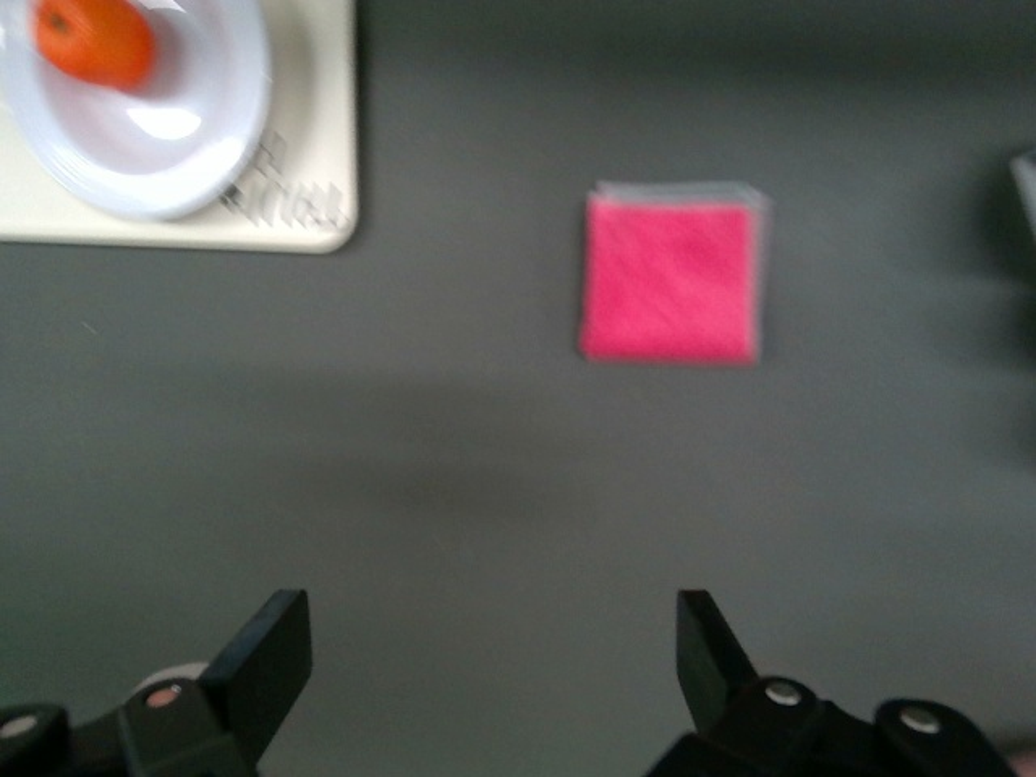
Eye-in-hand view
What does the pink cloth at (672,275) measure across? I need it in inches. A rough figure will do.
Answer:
5 in.
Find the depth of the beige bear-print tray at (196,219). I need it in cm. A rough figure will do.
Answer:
50 cm.
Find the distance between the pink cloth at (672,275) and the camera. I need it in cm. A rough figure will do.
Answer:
44 cm.
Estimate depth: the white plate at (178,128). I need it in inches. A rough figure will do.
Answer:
19 in.
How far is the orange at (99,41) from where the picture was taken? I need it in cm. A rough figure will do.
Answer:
43 cm.
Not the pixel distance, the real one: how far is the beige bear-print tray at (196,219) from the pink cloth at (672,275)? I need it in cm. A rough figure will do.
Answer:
38 cm.
